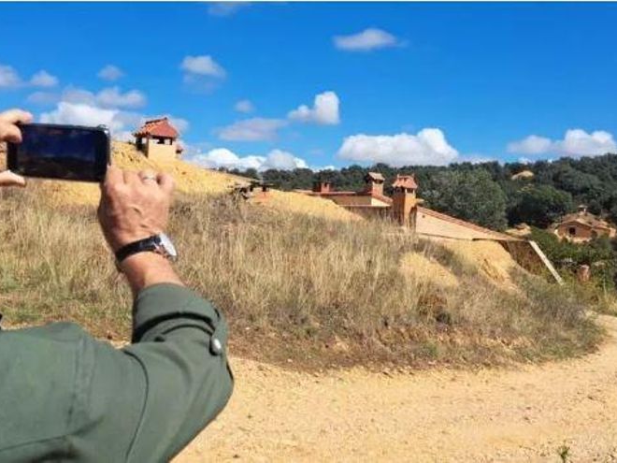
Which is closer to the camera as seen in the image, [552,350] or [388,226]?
[552,350]

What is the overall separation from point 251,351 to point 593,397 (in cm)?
407

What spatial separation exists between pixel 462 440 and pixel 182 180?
27146 millimetres

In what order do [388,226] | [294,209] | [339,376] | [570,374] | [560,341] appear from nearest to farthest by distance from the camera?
[339,376]
[570,374]
[560,341]
[388,226]
[294,209]

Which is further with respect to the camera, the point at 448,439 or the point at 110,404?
the point at 448,439

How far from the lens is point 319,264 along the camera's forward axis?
389 inches

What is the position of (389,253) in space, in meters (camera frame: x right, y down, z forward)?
(1.38, 0.37, 12.52)

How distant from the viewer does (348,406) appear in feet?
22.2

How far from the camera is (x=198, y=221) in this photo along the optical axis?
12.5 metres

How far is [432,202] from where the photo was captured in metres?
71.4

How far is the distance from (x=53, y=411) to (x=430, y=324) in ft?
29.0

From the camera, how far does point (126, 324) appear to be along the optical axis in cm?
730

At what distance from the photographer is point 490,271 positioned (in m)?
21.0

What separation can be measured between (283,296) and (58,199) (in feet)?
27.0

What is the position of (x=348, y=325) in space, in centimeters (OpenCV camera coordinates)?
(47, 112, 868)

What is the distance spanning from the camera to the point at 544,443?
6.46 metres

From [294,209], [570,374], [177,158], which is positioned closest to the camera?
[570,374]

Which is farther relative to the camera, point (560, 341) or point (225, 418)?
point (560, 341)

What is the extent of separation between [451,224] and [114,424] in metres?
33.4

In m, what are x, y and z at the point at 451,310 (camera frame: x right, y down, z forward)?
(1.96, 1.08, 10.12)

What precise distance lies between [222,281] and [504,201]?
7080 centimetres

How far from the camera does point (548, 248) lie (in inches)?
1602

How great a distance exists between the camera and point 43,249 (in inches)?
353
